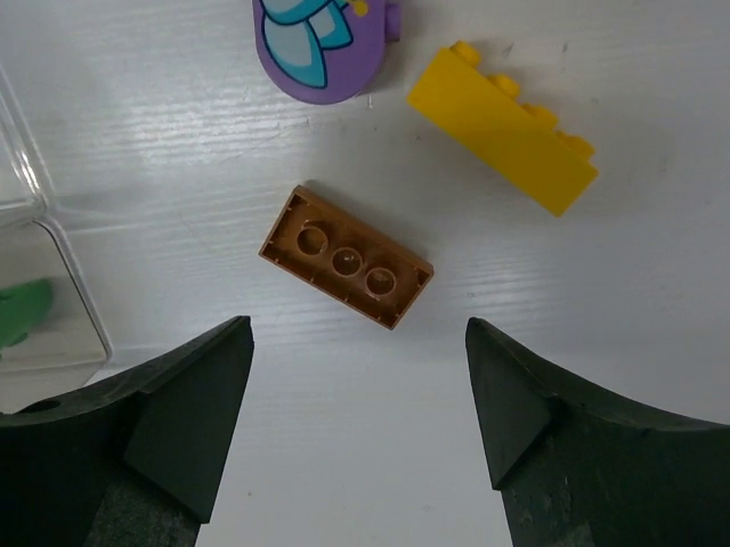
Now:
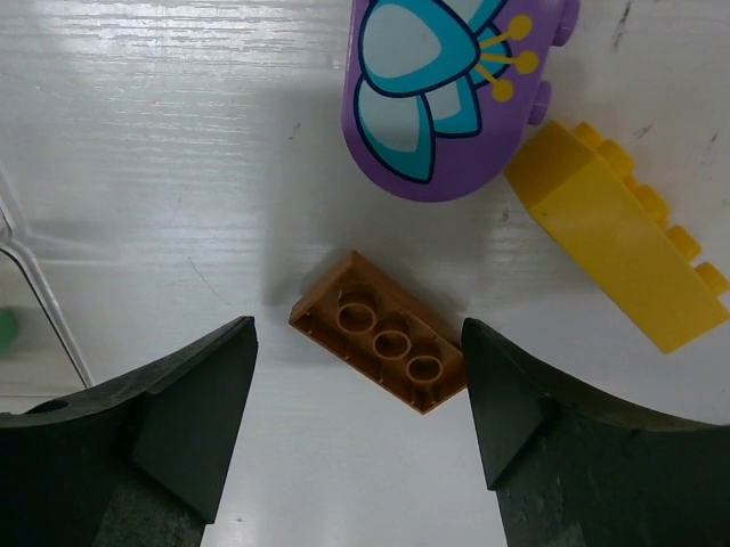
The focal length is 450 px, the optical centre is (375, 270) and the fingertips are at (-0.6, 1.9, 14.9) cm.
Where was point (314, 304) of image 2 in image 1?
[274, 233]
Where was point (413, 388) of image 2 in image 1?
[379, 306]
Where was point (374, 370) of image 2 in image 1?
[340, 292]
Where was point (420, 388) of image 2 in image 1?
[384, 305]
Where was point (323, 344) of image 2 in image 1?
[288, 270]
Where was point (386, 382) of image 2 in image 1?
[350, 300]
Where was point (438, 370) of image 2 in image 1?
[392, 282]
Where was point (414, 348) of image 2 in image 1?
[368, 264]
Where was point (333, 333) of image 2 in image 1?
[298, 261]
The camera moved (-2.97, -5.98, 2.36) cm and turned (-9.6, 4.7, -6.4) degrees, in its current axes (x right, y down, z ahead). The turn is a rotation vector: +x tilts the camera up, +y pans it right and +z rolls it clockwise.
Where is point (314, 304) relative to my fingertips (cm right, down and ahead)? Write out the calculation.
In image 1: (274, 233)
Lens distortion: small
Without the rotation = (274, 233) rotated by (9.6, -4.7, 6.4) degrees = (240, 140)
Disparity in y = 140 - 304 = -164 px
Pixels from centre = 140 - 270 = -130 px
Depth = (focal length * move down - pixels from centre * move ahead) / disparity = (450 * (-5.98) - (-130) * 2.36) / (-164) = (-2691 - (-306.8)) / (-164) = -2384.2 / (-164) = 14.5 cm
Right of the camera = (x - centre x) * depth / focal length = (314 - 375) * 14.5 / 450 = -2.0 cm
Down from the camera = (y - centre y) * depth / focal length = (304 - 270) * 14.5 / 450 = 1.1 cm
From the fingertips = (right, down, depth) - fingertips = (-2.0, 1.1, 14.5) - (-0.6, 1.9, 14.9) = (-1.4, -0.8, -0.4) cm
Between the fingers? yes
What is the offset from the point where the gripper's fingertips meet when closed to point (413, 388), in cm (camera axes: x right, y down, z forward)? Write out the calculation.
In image 1: (379, 306)
Lens distortion: small
Without the rotation = (379, 306) rotated by (9.6, -4.7, 6.4) degrees = (342, 229)
Disparity in y = 229 - 388 = -159 px
Pixels from centre = 229 - 270 = -41 px
Depth = (focal length * move down - pixels from centre * move ahead) / disparity = (450 * (-5.98) - (-41) * 2.36) / (-159) = (-2691 - (-96.76)) / (-159) = -2594.24 / (-159) = 16.3 cm
Right of the camera = (x - centre x) * depth / focal length = (413 - 375) * 16.3 / 450 = 1.4 cm
Down from the camera = (y - centre y) * depth / focal length = (388 - 270) * 16.3 / 450 = 4.3 cm
From the fingertips = (right, down, depth) - fingertips = (1.4, 4.3, 16.3) - (-0.6, 1.9, 14.9) = (2.0, 2.4, 1.4) cm
Between the fingers? no
